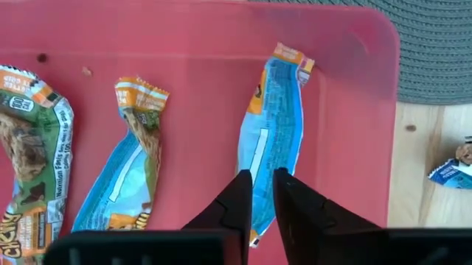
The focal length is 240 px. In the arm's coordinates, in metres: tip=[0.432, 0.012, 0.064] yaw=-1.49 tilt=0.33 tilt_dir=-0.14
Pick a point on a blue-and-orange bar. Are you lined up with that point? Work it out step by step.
Blue-and-orange bar: at (269, 126)
Where the gripper would land: (250, 164)
Offset right in the image ≈ 0.011 m
Offset up in the image ≈ 0.023 m
Image right, in the arm's axes = (cos(yaw), sin(yaw)) = (cos(-1.49), sin(-1.49)) = (0.081, -0.997)
Image up, in the arm's axes = (-sin(yaw), cos(yaw)) = (0.997, 0.081)
Move = offset right × image right + offset up × image up = 0.011 × (0.081, -0.997) + 0.023 × (0.997, 0.081) = (0.024, -0.009) m
Target = tip + move = (0.432, 0.012) + (0.024, -0.009) = (0.456, 0.003) m
Distance to move = √(0.024² + (-0.009)²) = 0.026 m
Lined up (within 0.02 m)? 0.026 ≥ 0.02, so no
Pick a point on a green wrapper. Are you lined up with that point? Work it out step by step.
Green wrapper: at (26, 159)
Where the gripper would land: (250, 164)
Offset right in the image ≈ -0.132 m
Offset up in the image ≈ 0.005 m
Image right, in the arm's axes = (cos(yaw), sin(yaw)) = (cos(-1.49), sin(-1.49)) = (0.081, -0.997)
Image up, in the arm's axes = (-sin(yaw), cos(yaw)) = (0.997, 0.081)
Move = offset right × image right + offset up × image up = -0.132 × (0.081, -0.997) + 0.005 × (0.997, 0.081) = (-0.006, 0.132) m
Target = tip + move = (0.432, 0.012) + (-0.006, 0.132) = (0.426, 0.144) m
Distance to move = √((-0.006)² + 0.132²) = 0.132 m
Lined up (within 0.02 m)? 0.132 ≥ 0.02, so no
